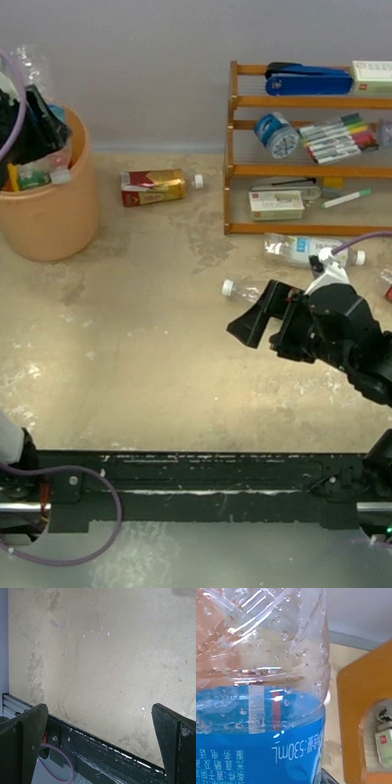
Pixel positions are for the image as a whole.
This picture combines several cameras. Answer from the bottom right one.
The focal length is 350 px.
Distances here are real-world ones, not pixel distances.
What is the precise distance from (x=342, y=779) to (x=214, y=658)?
47.4 cm

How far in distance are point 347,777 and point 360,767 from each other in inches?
1.16

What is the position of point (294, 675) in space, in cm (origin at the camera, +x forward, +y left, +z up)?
(9.3, 0.0, 0.3)

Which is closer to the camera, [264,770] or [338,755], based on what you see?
[264,770]

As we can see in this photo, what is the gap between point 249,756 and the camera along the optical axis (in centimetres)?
8.6

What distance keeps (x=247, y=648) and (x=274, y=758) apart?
2.9 cm

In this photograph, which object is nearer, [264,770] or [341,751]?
[264,770]

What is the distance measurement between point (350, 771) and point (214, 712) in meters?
0.467

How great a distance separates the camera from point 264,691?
0.292 ft

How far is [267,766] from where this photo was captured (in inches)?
3.47

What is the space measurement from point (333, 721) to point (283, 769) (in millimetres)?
472

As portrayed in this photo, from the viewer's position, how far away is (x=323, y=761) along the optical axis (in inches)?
20.58

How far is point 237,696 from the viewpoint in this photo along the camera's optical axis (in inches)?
3.42

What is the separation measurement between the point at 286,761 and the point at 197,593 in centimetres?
5.0

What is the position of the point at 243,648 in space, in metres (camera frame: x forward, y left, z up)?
(0.089, 0.013, 0.010)

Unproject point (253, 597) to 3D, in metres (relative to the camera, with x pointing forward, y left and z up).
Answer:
(0.090, 0.010, 0.022)

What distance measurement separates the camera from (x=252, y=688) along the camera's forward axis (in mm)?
88

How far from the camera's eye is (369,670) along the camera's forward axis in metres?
0.519

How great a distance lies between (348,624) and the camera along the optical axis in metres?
0.610

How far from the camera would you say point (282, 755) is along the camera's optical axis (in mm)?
90
